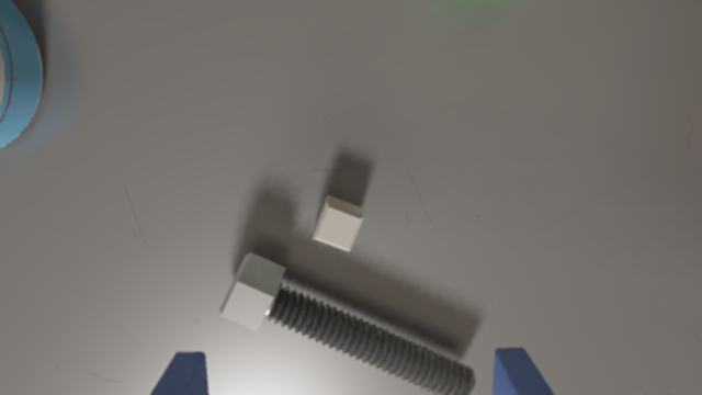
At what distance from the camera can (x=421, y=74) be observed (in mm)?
233

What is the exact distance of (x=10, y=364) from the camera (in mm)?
261

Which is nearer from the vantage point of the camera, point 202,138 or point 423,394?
point 202,138

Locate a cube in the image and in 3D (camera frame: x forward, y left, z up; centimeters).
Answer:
(338,223), at (22.9, 0.6, -1.2)

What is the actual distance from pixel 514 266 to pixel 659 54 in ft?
0.400

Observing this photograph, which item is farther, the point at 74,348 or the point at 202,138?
the point at 74,348

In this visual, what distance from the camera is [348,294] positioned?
0.257 m

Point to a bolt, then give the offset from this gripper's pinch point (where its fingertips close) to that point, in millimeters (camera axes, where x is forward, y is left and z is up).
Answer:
(339,329), offset (101, 5, -16)

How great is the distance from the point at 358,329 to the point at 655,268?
159 millimetres

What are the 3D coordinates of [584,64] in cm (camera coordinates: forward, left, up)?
(23.4, -11.0, 6.3)

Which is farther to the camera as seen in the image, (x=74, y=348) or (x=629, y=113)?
(x=74, y=348)

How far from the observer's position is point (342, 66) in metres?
0.231

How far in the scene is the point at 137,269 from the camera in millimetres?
251

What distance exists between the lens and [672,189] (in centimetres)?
24.8

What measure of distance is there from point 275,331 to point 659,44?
0.235m

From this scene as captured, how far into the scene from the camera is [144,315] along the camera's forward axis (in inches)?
10.10

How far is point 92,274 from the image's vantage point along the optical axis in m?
0.251

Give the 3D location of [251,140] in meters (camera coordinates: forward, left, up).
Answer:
(0.238, 0.048, 0.027)

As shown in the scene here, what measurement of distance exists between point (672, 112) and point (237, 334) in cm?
24.5
